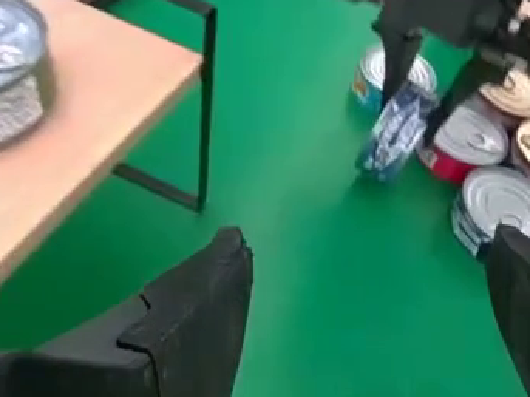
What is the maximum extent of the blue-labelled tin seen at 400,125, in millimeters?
Somewhere around 80 mm.
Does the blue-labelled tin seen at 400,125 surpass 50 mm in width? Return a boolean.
false
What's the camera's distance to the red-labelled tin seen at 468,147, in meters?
The depth is 0.462 m.
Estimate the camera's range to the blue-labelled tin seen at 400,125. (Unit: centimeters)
Close to 38.7 cm.
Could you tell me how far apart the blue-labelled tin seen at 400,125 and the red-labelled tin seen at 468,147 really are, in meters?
Somewhere around 0.107 m.
